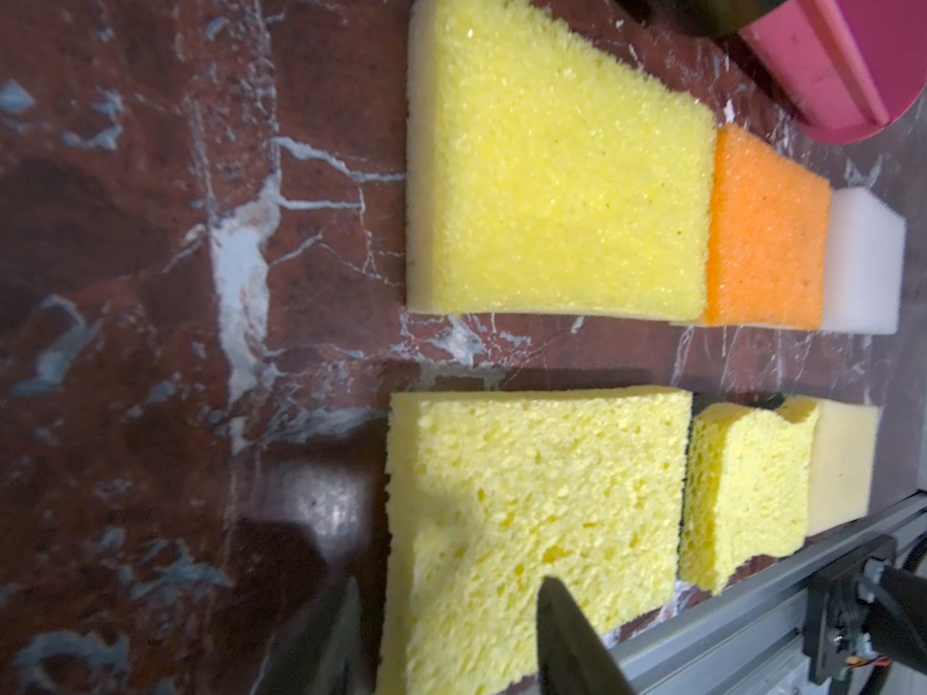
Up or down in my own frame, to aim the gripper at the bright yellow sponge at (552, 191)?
up
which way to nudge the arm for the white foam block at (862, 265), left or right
right
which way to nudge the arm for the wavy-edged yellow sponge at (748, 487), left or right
right
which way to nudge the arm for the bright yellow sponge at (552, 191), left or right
right
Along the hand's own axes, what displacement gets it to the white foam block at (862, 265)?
right: 23.2 centimeters, up: 2.1 centimeters, forward: 17.4 centimeters
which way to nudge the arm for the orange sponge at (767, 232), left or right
right
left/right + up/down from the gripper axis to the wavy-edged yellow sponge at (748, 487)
right: 12.9 centimeters, down: 4.2 centimeters
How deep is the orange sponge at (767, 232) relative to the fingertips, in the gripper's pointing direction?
12.4 centimeters
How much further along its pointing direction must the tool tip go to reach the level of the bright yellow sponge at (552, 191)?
5.7 centimeters
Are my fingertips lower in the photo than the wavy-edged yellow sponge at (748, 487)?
yes
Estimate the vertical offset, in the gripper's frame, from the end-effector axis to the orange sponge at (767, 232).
up: 4.9 centimeters
